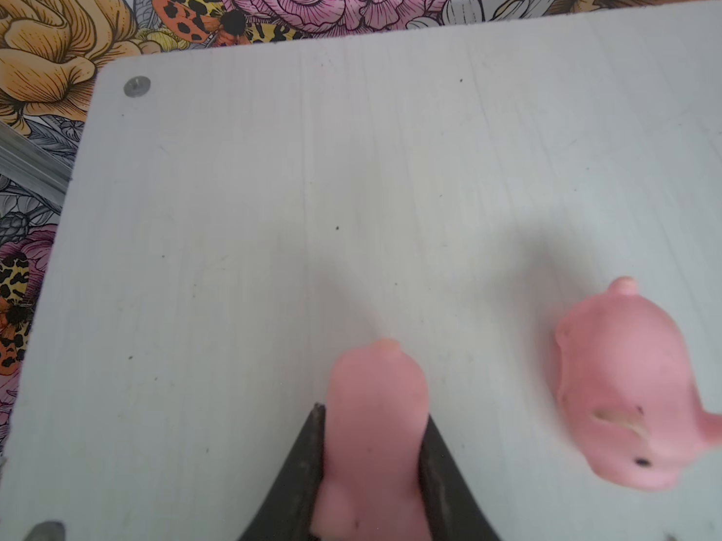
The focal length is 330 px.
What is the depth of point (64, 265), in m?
0.121
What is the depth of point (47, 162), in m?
0.495
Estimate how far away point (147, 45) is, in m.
0.364
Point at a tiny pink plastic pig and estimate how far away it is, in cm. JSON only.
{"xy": [643, 428], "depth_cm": 7.7}
